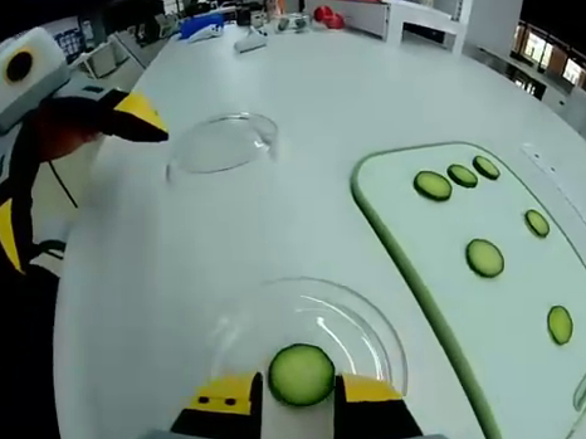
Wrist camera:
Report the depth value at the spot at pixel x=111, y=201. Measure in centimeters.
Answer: 21.4cm or so.
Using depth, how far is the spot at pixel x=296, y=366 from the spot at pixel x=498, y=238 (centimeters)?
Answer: The distance is about 17.9cm.
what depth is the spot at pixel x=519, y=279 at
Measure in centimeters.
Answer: About 14.0cm.
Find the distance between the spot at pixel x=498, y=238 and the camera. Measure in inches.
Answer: The camera is 6.5in from the spot at pixel x=498, y=238.
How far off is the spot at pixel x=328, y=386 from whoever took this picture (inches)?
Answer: The spot at pixel x=328, y=386 sits about 4.3in away.
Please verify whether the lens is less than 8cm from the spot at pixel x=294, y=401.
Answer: no
